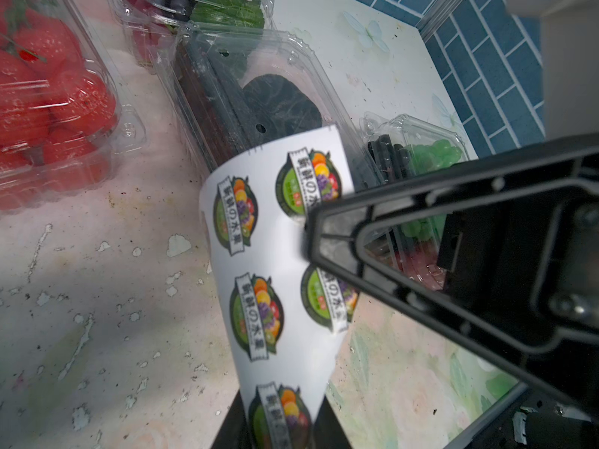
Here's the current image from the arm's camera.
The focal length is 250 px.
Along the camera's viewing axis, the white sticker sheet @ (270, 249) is 6.4 centimetres out.
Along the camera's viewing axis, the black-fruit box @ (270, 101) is 20.3 centimetres out.
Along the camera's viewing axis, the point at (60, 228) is 17.2 centimetres out.
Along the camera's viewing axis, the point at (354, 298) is 6.4 centimetres out.
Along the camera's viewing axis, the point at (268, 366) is 5.8 centimetres out.
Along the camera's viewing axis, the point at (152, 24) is 20.4 centimetres out.
